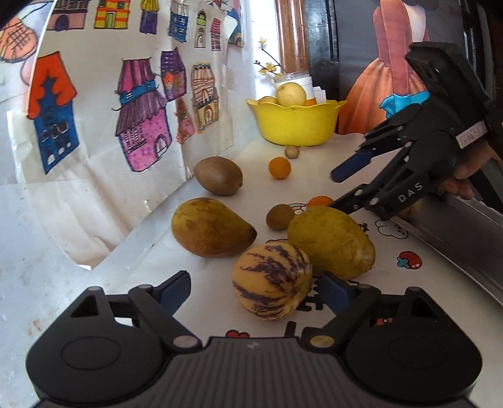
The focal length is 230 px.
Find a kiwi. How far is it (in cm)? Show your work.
Location: (219, 174)
Opposite edges: (196, 165), (241, 185)
Apparent size = √((241 − 196)² + (185 − 165)²) = 49 px
Actual size ≈ 6.6 cm
Distance = focal length × actual size / apparent size = 230 × 6.6 / 49 = 31.0 cm
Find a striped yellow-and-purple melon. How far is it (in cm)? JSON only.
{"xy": [273, 275], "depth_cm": 13.0}
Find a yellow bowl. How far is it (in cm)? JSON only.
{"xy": [299, 126], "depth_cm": 42.3}
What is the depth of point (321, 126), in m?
0.43
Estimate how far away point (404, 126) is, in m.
0.18
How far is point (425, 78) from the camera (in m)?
0.14
